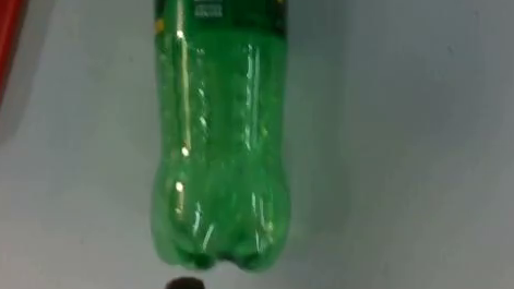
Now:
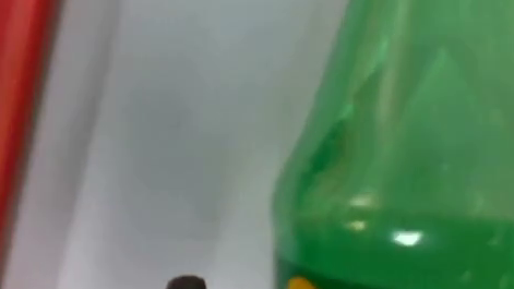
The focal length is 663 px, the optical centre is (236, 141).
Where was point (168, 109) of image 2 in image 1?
out of view
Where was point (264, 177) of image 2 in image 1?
out of view
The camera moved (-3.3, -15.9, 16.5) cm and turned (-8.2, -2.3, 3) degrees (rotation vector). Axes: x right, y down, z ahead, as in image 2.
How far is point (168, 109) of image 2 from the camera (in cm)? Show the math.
Same point in image 1: out of view, so can't triangulate
Depth by eye ≈ 15.3 cm
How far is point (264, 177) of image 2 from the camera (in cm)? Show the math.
Same point in image 1: out of view, so can't triangulate
Depth by eye ≈ 15.4 cm
